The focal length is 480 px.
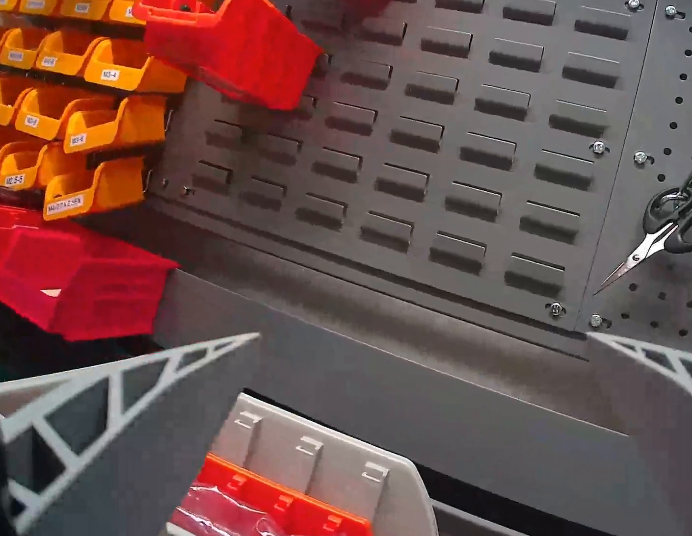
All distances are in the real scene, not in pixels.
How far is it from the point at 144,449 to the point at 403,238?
0.393 m

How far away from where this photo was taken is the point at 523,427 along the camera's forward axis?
38.1 centimetres

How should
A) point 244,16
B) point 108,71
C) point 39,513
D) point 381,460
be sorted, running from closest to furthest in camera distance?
point 39,513
point 381,460
point 244,16
point 108,71

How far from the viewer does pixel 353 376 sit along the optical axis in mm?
440

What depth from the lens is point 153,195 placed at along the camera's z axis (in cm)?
58.1

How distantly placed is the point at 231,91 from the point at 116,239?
21.2 centimetres

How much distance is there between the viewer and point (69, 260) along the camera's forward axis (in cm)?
49.9

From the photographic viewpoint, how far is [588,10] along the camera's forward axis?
0.398 meters

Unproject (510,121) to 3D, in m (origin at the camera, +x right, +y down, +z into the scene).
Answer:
(0.153, -0.137, 0.424)

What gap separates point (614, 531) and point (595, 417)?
0.310ft

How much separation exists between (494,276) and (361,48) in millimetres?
277

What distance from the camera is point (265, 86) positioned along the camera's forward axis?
45.6 cm

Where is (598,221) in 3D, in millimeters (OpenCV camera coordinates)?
(221, -38, 392)

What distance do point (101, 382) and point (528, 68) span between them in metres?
0.450

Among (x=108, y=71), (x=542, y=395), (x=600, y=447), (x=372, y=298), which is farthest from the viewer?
(x=108, y=71)

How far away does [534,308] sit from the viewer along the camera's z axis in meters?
0.412

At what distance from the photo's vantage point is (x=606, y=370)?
9.3cm

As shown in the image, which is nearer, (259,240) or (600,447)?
(600,447)

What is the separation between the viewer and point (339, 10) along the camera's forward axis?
49.9 cm

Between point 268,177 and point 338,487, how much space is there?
32.9cm

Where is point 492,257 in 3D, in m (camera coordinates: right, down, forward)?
(0.132, -0.007, 0.426)

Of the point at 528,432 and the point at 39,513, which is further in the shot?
the point at 528,432

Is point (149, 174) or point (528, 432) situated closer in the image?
point (528, 432)
